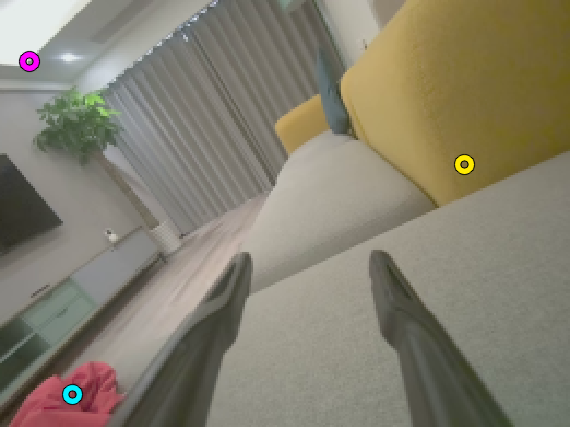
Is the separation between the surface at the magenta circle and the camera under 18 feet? yes
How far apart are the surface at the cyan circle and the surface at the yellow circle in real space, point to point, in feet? 2.3 feet
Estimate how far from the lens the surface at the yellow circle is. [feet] 1.7 feet
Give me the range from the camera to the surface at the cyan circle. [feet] 1.3 feet
